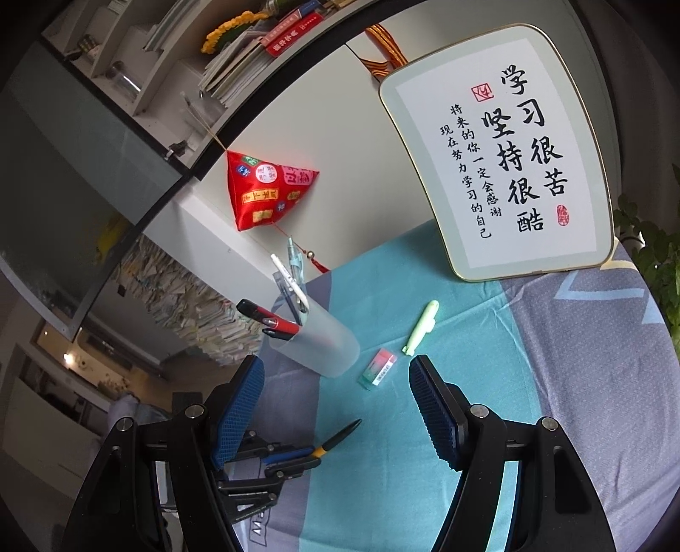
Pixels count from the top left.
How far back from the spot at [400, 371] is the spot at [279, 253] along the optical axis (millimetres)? 490 millimeters
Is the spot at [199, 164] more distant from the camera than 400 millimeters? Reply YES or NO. YES
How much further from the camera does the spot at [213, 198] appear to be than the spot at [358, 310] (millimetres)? 253 millimeters
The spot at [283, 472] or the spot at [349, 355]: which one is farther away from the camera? the spot at [349, 355]
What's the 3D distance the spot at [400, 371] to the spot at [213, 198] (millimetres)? 636 millimeters
